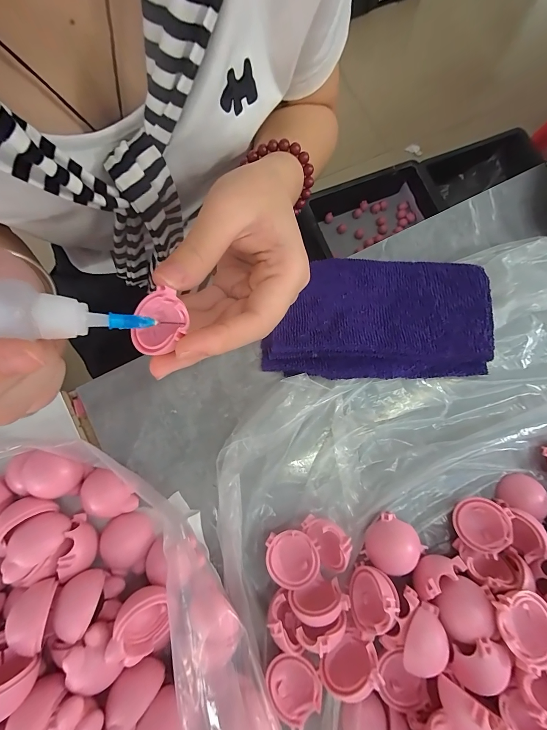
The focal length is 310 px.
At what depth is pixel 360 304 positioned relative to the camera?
0.689ft

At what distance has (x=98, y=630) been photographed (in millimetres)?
148

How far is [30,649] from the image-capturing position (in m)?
0.14

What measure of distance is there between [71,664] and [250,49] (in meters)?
0.34

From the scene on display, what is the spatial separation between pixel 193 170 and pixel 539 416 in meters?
0.29

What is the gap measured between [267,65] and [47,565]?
1.074ft

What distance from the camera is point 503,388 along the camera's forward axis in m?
0.21

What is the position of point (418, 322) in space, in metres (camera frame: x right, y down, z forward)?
(0.096, -0.028, 0.205)

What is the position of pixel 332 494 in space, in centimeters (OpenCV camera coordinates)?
(3.7, 8.2, 19.6)

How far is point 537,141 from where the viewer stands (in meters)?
0.97

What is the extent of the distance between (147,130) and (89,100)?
0.05 m

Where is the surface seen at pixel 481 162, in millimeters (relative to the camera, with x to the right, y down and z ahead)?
(722, -703, 1078)

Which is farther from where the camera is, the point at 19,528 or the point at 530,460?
the point at 530,460

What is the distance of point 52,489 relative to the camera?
174mm

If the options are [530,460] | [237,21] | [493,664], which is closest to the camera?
[493,664]

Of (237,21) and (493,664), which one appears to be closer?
(493,664)

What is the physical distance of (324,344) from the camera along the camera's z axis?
7.88 inches

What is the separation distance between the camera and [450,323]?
0.20 m

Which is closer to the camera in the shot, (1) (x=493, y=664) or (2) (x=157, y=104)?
(1) (x=493, y=664)

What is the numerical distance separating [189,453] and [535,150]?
1.39 meters

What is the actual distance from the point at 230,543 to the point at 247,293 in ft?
0.45

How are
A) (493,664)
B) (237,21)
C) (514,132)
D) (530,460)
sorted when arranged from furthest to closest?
(514,132), (530,460), (237,21), (493,664)

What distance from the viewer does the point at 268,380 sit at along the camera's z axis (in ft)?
0.70
